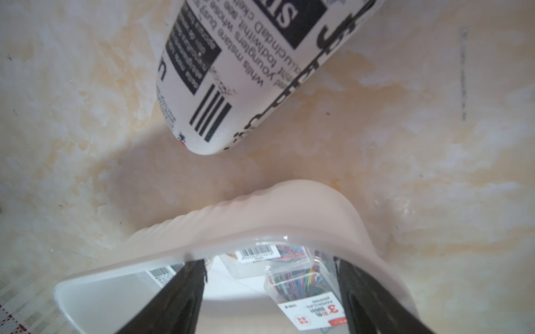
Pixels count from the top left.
Prompt: Alignment to the labelled case near (307, 291), two components please: lateral and vertical.
[A] right 3 cm, down 7 cm [B] left 3 cm, down 7 cm [C] left 3 cm, up 7 cm [D] right 3 cm, up 7 cm
Response: [A]

Prompt: gripper has to go left to reach the black-and-white printed pouch near (245, 73)?
[A] Yes [B] No
Response: [A]

Prompt: Tell me the along-axis distance from the gripper's tips to the black-and-white printed pouch near (245, 73).
[A] 3 cm [B] 5 cm
Response: [A]

Prompt: How far does the labelled case near (307, 291) lie from the point of view of this shot?
[A] 7 cm [B] 11 cm [C] 15 cm
Response: [C]

